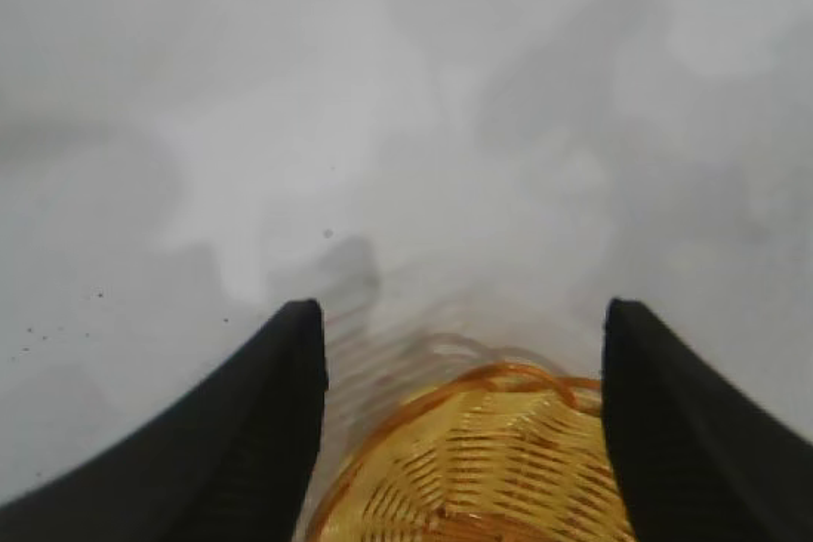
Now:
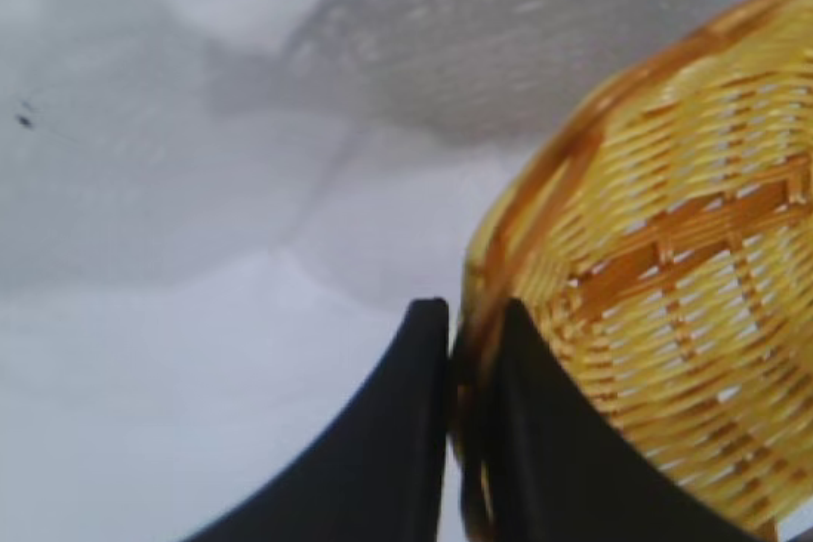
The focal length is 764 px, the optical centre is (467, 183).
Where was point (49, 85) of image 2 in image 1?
hidden
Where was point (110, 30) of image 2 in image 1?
hidden
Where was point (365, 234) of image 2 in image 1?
out of view
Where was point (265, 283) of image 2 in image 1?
out of view
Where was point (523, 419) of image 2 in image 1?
on the gripper
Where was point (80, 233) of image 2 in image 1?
out of view
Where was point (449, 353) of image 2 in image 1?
on the gripper
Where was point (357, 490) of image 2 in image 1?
on the gripper
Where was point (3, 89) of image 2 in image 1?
hidden
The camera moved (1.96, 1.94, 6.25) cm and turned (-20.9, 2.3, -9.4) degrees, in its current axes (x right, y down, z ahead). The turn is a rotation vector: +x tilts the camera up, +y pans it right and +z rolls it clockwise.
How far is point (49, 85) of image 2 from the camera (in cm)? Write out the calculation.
Match in image 1: hidden, so can't triangulate
Estimated depth ≈ 19.5 cm
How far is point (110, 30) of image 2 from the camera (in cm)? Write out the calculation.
Match in image 1: hidden, so can't triangulate
Estimated depth ≈ 19.7 cm
